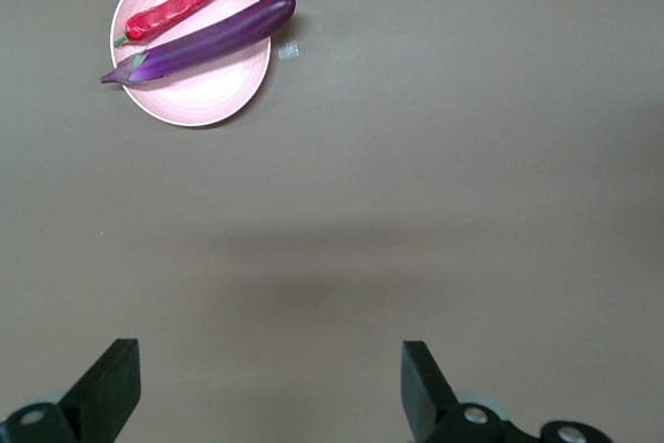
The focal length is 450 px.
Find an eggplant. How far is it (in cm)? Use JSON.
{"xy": [252, 24], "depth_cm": 50.2}
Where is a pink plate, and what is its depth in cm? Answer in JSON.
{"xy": [201, 95], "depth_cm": 55.8}
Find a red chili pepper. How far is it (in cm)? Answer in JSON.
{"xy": [148, 24], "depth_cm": 52.7}
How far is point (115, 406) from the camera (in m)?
0.130
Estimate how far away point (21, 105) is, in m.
0.584
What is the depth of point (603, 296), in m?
0.556
